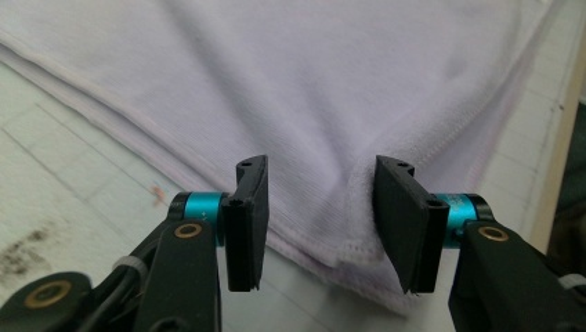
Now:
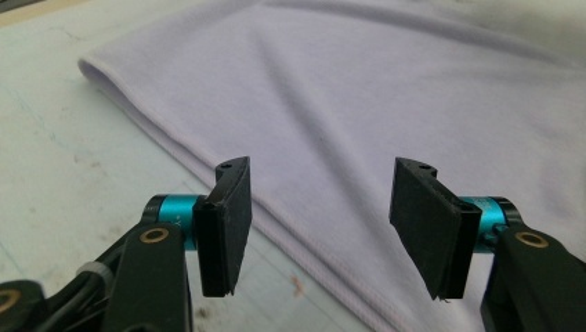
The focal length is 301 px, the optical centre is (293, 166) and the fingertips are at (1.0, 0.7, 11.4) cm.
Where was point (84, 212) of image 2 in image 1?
out of view
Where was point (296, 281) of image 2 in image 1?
[157, 191]
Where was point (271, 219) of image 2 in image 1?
[143, 136]
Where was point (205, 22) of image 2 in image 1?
out of view
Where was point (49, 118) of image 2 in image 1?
out of view
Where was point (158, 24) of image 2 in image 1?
out of view
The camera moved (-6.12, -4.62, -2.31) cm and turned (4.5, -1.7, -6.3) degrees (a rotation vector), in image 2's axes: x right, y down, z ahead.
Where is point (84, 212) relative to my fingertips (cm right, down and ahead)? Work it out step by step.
Same point in image 1: out of view, so can't triangulate
Estimated depth ≈ 17.6 cm
Right of the camera = (x - centre x) * depth / focal length = (84 - 293) * 17.6 / 301 = -12.2 cm
Down from the camera = (y - centre y) * depth / focal length = (212 - 166) * 17.6 / 301 = 2.7 cm
From the fingertips = (right, down, depth) - fingertips = (-12.2, 2.7, 17.6) - (1.0, 0.7, 11.4) = (-13.2, 2.0, 6.2) cm
Is that point where the fingertips would close? no
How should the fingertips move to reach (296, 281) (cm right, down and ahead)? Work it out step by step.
Same point in image 1: (157, 191)
Lens distortion: small
Without the rotation = (157, 191) rotated by (-4.5, 1.7, 6.3) degrees = (163, 200)
Disparity in x = 163 - 296 = -133 px
Pixels from centre = 163 - 293 = -130 px
Depth = (focal length * move right - pixels from centre * move ahead) / disparity = (301 * (-6.12) - (-130) * (-2.31)) / (-133) = (-1842.12 - 300.3) / (-133) = -2142.42 / (-133) = 16.1 cm
Right of the camera = (x - centre x) * depth / focal length = (296 - 293) * 16.1 / 301 = 0.2 cm
Down from the camera = (y - centre y) * depth / focal length = (281 - 166) * 16.1 / 301 = 6.2 cm
From the fingertips = (right, down, depth) - fingertips = (0.2, 6.2, 16.1) - (1.0, 0.7, 11.4) = (-0.8, 5.5, 4.7) cm
Is that point where the fingertips would close? no
